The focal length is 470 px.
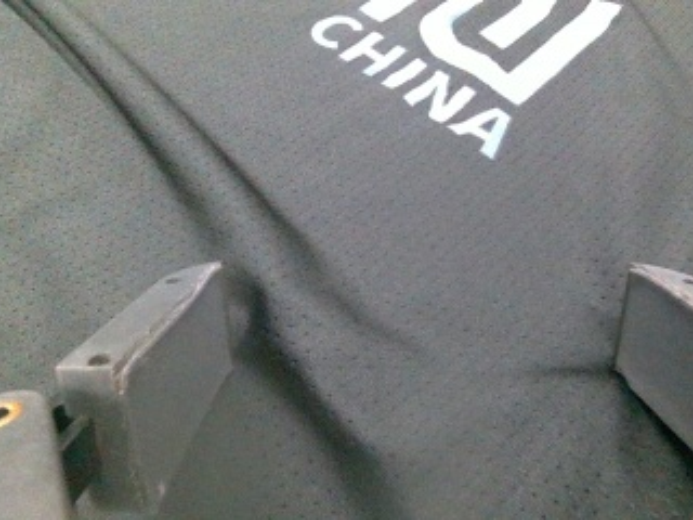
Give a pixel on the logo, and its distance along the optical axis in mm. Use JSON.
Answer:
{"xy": [475, 66], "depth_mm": 177}

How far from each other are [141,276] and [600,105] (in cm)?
16.3

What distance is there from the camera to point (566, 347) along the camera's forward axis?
10.2 centimetres

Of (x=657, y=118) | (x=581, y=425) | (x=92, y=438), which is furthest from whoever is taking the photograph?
(x=657, y=118)

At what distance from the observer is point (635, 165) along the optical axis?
14.8cm

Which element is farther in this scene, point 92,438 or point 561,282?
point 561,282

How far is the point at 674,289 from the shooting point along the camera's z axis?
0.08 meters

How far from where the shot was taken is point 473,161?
0.14 meters

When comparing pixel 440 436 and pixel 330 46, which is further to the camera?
pixel 330 46

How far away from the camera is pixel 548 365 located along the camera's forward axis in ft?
0.33

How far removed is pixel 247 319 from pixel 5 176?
92 millimetres

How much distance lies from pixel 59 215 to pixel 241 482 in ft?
0.30

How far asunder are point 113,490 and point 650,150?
0.18m

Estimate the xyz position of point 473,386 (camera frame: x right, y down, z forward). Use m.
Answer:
(0.027, 0.026, 0.096)

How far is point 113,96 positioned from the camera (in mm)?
170

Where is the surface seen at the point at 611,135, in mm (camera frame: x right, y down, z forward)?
(91, -43, 154)

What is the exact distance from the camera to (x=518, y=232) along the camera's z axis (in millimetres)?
126

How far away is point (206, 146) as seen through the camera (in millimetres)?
151
